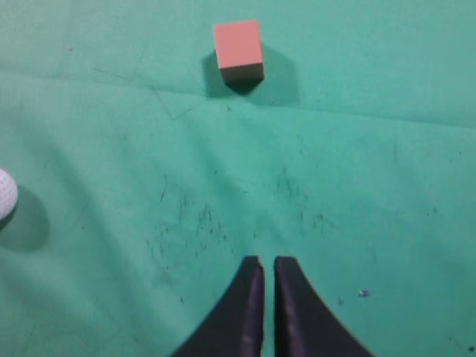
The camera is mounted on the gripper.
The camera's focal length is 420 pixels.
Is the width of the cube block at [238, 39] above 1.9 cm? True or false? true
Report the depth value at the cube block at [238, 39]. 298 mm.
